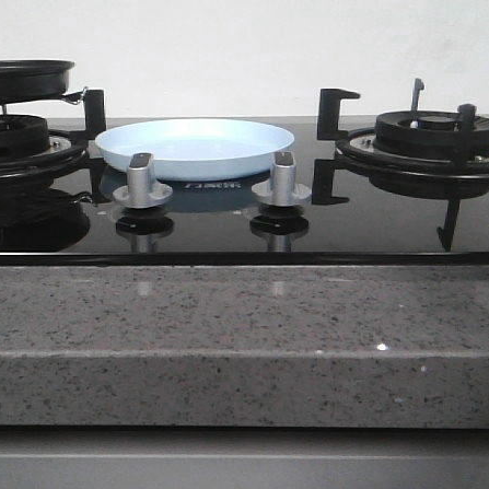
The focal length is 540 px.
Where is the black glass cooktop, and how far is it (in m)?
(205, 223), 0.852 m
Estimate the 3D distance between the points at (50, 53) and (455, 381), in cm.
70.8
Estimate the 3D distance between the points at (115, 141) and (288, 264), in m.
0.290
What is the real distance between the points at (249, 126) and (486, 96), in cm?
42.2
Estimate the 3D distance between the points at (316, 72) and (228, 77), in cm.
12.5
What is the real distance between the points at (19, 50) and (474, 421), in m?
0.742
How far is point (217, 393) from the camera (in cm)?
24.1
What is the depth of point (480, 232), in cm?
84.1
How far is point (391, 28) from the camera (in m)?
0.741
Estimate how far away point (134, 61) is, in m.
0.762
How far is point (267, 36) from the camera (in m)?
0.746
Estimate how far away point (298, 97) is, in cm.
77.1
